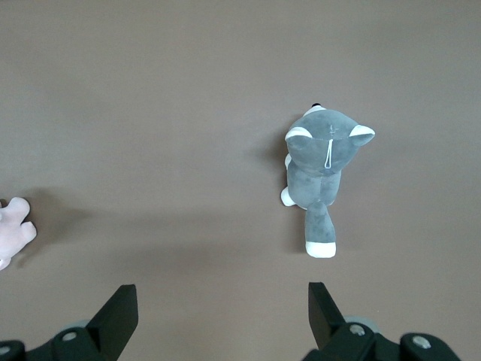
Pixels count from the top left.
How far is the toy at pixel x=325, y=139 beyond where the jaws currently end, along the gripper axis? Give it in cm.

29.9 cm

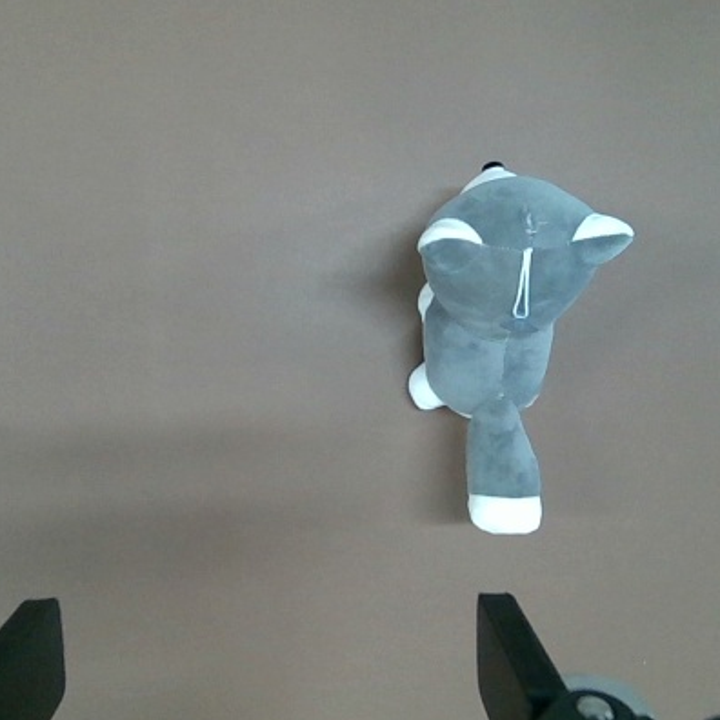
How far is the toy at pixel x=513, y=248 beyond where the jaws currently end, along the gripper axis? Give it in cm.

30.1 cm

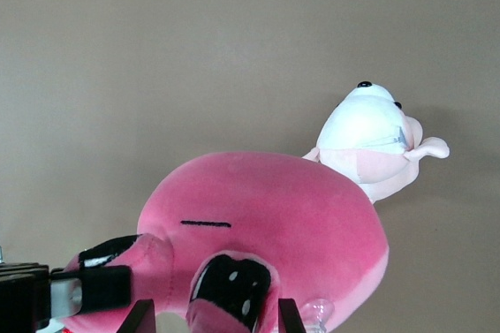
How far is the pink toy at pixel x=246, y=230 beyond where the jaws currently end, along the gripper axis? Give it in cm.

3.4 cm

